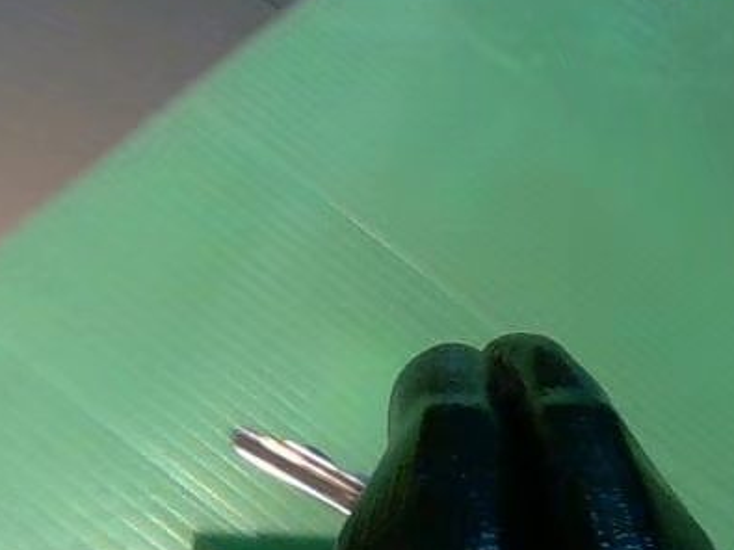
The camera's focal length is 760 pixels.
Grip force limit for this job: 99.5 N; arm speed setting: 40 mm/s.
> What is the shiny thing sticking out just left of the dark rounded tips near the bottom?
a slim, grooved silver metal piece, likely a key
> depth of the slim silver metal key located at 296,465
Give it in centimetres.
In this image, the depth of the slim silver metal key located at 296,465 is roughly 13.2 cm.
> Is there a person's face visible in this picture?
No, there is no face visible in the picture.
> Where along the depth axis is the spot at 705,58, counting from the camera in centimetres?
Measured from the camera, the spot at 705,58 is 19.1 cm away.
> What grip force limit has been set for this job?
The grip force limit for this job is 99.5 N.
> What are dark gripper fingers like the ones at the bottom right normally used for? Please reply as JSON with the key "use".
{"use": "grasping and holding objects"}
